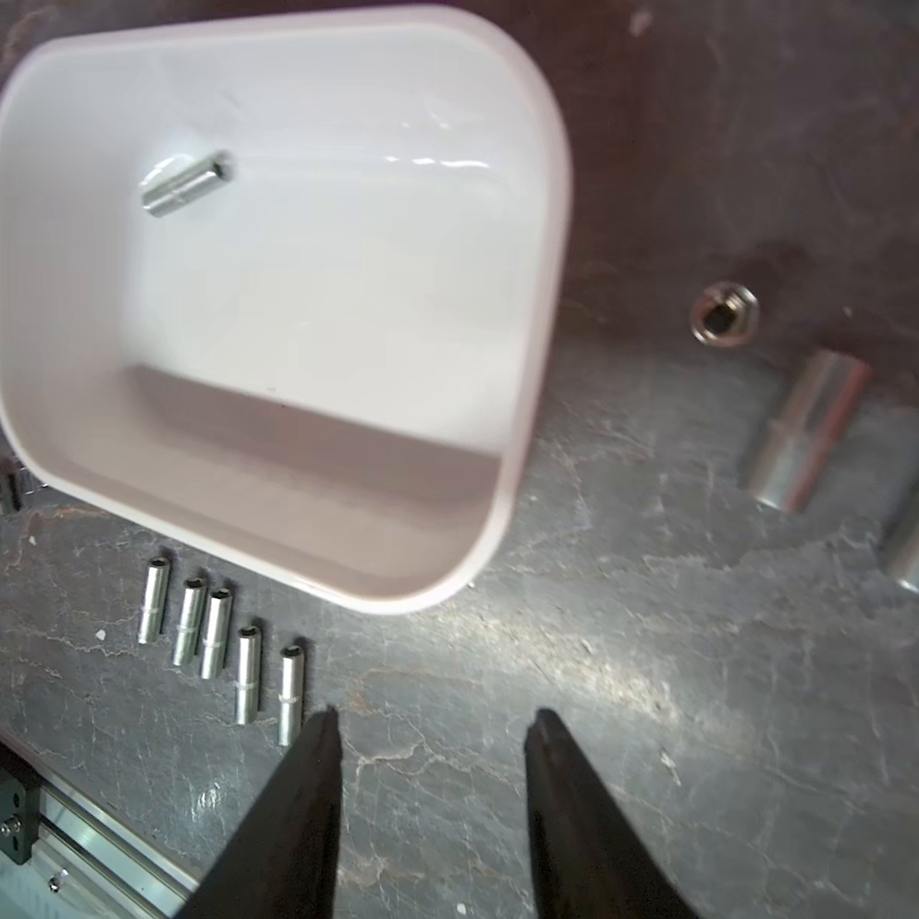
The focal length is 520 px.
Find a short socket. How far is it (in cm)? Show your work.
Pixel: (248, 639)
Endpoints: (246, 724), (249, 626)
Size in pixels = √((249 - 246)² + (724 - 626)²) = 98 px
Real size ≈ 5.0 cm
Distance = focal length · real size / size in pixels = 520 · 5.0 / 98 = 26.5 cm
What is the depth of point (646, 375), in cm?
18.6
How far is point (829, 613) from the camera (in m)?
0.172
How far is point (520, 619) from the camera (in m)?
0.216
